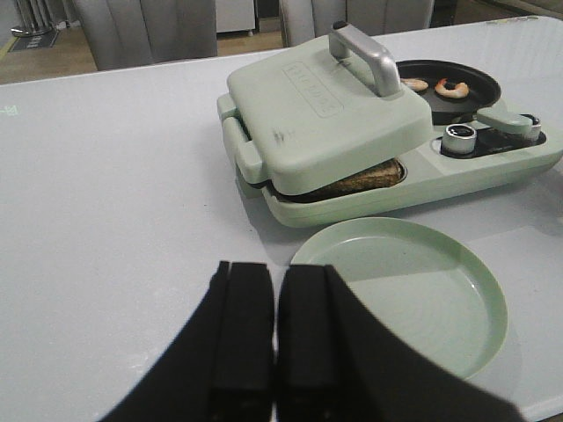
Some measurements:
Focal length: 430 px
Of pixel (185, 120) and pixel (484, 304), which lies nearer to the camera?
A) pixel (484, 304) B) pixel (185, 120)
A) pixel (484, 304)
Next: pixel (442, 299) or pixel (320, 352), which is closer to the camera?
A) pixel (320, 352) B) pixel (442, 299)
A) pixel (320, 352)
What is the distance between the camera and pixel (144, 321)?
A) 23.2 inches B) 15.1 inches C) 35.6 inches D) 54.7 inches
B) 15.1 inches
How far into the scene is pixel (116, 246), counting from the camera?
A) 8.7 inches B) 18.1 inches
B) 18.1 inches
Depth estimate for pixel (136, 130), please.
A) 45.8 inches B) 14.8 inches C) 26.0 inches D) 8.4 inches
C) 26.0 inches
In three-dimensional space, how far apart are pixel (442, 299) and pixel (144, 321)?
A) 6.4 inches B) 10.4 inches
B) 10.4 inches
